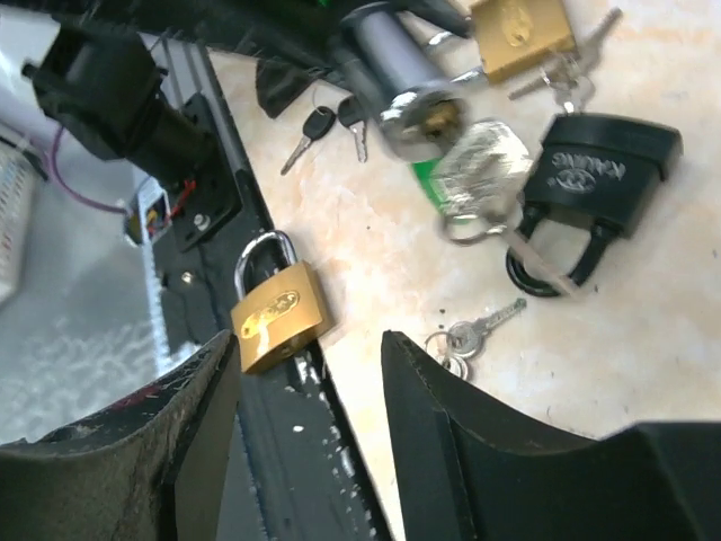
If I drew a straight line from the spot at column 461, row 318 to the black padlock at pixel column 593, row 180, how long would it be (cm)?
Estimated: 9.0 cm.
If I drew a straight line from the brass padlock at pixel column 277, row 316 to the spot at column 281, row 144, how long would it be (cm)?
Estimated: 17.1 cm.
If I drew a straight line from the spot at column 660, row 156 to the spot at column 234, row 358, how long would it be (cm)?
Estimated: 19.7 cm.
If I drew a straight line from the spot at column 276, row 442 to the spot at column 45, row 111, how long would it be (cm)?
Estimated: 29.1 cm.
